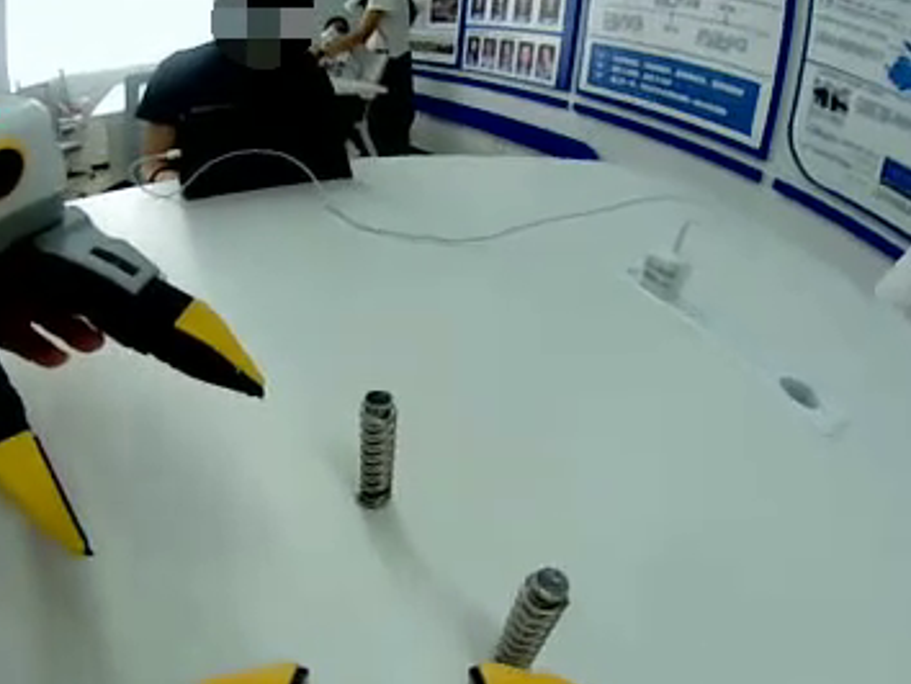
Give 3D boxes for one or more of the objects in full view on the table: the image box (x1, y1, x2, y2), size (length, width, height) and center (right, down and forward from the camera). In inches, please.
1. metal spring: [358, 391, 396, 509]; [0.5, 0.5, 2.3]; [-1.4, 1.9, 8.8] in

